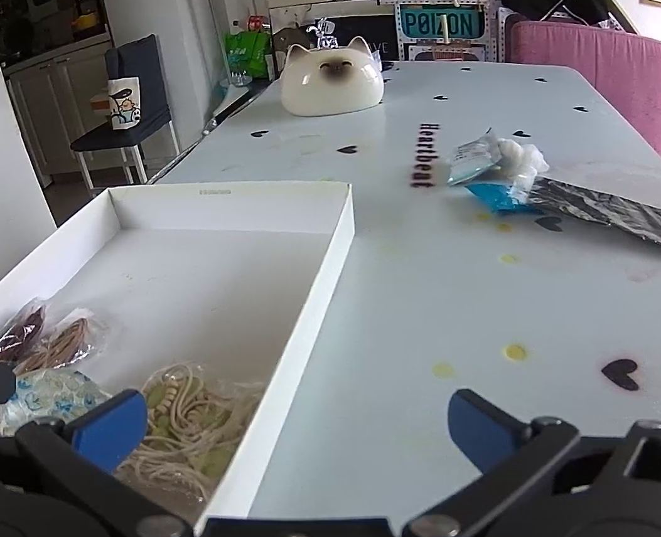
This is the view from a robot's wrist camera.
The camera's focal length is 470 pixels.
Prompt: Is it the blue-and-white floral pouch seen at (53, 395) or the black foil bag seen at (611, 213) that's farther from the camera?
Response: The black foil bag

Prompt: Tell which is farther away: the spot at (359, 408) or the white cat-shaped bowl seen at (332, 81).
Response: The white cat-shaped bowl seen at (332, 81)

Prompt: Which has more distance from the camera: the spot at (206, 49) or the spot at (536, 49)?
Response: The spot at (206, 49)

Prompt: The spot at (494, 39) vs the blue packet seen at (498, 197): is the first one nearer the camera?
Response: No

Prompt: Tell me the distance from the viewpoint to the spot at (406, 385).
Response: 27.6 cm

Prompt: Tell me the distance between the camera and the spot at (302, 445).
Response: 24.8 cm

